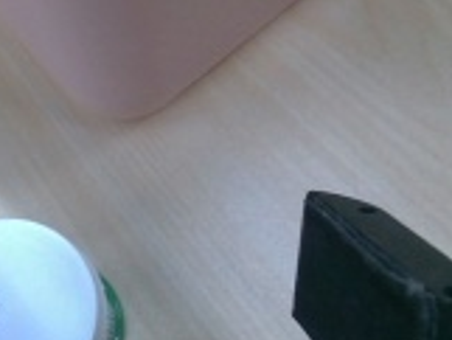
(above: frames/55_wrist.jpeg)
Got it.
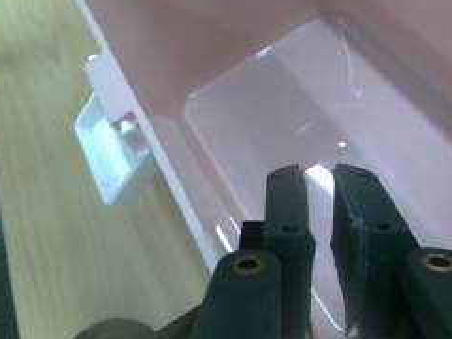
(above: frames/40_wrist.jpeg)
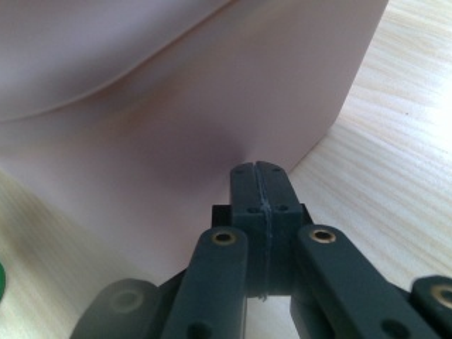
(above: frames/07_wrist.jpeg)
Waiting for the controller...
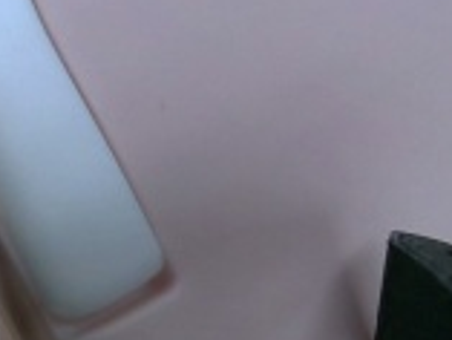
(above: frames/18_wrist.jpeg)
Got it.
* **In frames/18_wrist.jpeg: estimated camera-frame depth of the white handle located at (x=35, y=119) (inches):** 3.4
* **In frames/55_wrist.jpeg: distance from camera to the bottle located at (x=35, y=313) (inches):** 4.8
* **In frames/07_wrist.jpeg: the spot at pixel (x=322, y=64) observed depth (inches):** 4.1
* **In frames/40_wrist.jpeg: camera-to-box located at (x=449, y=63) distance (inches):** 9.7
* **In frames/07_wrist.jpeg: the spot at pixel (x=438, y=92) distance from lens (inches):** 8.0
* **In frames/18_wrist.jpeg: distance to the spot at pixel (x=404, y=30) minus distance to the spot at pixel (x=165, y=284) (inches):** 1.9
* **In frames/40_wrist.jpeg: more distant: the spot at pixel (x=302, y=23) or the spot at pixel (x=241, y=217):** spot at pixel (x=302, y=23)
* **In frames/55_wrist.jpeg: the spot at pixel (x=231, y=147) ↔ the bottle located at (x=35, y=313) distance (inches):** 3.6
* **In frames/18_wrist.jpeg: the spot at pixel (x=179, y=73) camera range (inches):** 4.0
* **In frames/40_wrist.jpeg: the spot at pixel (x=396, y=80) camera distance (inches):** 9.9
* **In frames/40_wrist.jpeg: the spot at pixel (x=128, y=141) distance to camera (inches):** 5.6
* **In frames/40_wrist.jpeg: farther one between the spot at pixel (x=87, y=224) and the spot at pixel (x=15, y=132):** spot at pixel (x=15, y=132)
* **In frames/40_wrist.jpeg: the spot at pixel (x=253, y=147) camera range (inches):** 10.4
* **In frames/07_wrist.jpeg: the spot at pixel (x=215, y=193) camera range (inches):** 4.2
